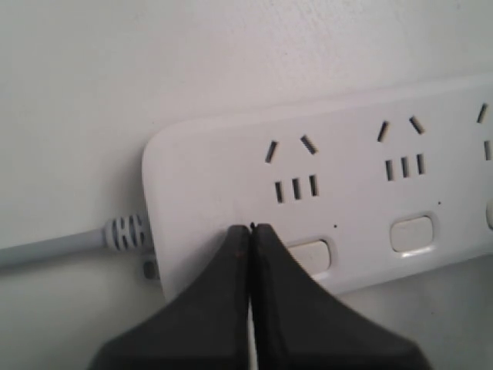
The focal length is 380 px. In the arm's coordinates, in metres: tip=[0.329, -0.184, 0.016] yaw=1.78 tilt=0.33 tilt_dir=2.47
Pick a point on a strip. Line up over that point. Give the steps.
Strip: at (232, 177)
Where the gripper would land: (228, 236)
Offset right in the image ≈ -0.003 m
Offset up in the image ≈ 0.027 m
Image right, in the arm's axes = (cos(yaw), sin(yaw)) = (cos(1.78), sin(1.78)) = (-0.208, 0.978)
Image up, in the arm's axes = (-sin(yaw), cos(yaw)) = (-0.978, -0.208)
Move = offset right × image right + offset up × image up = -0.003 × (-0.208, 0.978) + 0.027 × (-0.978, -0.208) = (-0.026, -0.009) m
New position = tip + move = (0.329, -0.184) + (-0.026, -0.009) = (0.303, -0.193) m
Distance to move = √((-0.026)² + (-0.009)²) = 0.028 m
Lined up already (within 0.02 m)? 0.028 ≥ 0.02, so no
